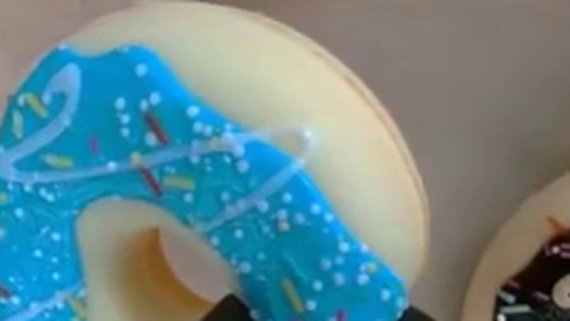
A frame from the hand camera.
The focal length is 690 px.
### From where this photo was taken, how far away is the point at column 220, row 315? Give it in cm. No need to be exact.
9 centimetres.

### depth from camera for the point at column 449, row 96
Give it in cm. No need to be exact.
15 centimetres.

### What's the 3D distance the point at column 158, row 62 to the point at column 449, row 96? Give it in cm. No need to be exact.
7 centimetres.

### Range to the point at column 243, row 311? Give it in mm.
95 millimetres.

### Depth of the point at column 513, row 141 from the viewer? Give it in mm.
146 millimetres.

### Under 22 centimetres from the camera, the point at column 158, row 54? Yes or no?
Yes.

